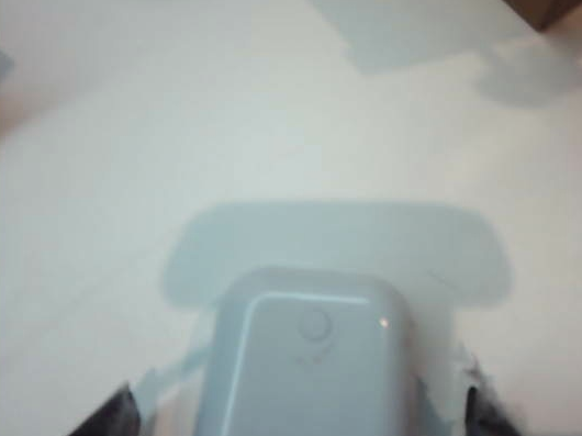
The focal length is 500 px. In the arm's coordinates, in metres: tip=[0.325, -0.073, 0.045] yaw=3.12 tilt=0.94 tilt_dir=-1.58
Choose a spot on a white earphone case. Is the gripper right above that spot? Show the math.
White earphone case: at (305, 383)
Spot straight below the gripper: (299, 407)
Gap right in the image ≈ 0.001 m
Gap up in the image ≈ 0.004 m
Image right, in the arm's axes = (cos(yaw), sin(yaw)) = (cos(3.12), sin(3.12)) = (-1.000, 0.022)
Image up, in the arm's axes = (-sin(yaw), cos(yaw)) = (-0.022, -1.000)
Move = gap right × image right + gap up × image up = 0.001 × (-1.000, 0.022) + 0.004 × (-0.022, -1.000) = (-0.001, -0.004) m
New position = tip + move = (0.325, -0.073) + (-0.001, -0.004) = (0.324, -0.077) m
Length of the move = √((-0.001)² + (-0.004)²) = 0.004 m
Lined up (within 0.02 m)? 0.004 < 0.02, so yes
